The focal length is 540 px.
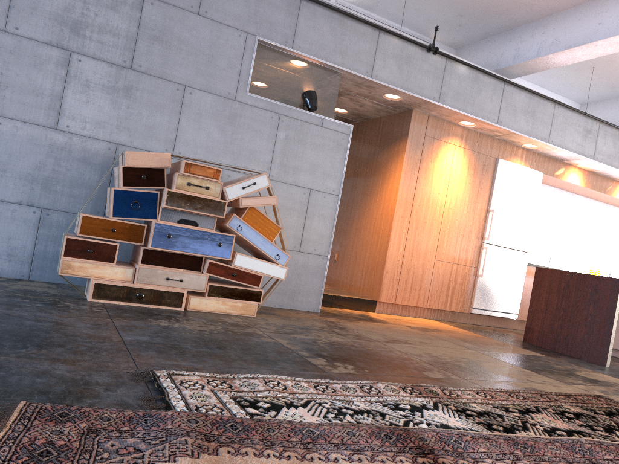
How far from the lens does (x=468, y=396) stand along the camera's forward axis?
3.12 m

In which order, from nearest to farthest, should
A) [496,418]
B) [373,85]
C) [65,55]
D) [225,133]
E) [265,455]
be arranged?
[265,455], [496,418], [65,55], [225,133], [373,85]

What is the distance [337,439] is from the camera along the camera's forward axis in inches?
79.0

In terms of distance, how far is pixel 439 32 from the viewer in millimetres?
7490

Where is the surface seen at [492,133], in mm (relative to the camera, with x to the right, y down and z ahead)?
(2236, -1545, 7483)

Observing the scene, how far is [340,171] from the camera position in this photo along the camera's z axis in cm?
601

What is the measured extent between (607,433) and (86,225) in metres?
3.85

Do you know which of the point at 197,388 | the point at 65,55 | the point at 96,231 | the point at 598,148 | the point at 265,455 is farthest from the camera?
the point at 598,148

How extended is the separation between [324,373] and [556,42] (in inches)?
205

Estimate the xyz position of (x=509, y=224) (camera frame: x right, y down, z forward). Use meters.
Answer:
(2.61, -0.28, 7.89)

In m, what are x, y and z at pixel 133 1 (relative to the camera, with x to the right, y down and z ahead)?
(-1.81, -2.21, 4.87)

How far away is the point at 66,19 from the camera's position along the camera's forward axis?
15.2 ft

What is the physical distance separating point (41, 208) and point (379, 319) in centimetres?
375

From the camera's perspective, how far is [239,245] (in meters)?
5.23

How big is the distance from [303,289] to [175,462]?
435cm

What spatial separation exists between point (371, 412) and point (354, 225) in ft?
17.9

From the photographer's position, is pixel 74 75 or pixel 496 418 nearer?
pixel 496 418

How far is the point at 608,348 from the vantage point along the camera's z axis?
18.9 feet

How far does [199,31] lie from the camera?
5.17m

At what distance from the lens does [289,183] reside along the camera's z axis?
18.8 ft

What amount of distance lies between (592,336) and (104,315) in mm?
5012

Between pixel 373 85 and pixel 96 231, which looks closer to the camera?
pixel 96 231

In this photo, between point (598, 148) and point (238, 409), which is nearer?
point (238, 409)
